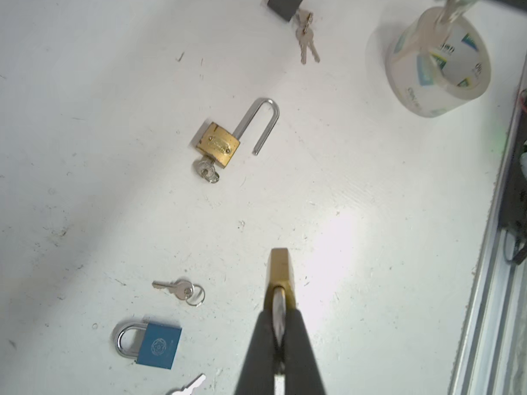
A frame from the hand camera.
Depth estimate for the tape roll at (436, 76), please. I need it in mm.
293 mm.
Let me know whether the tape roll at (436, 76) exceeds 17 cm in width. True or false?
False.
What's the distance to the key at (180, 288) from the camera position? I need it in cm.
22.1 cm.
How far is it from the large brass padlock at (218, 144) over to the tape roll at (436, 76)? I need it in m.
0.226 m.
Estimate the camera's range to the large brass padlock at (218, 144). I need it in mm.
246 mm.
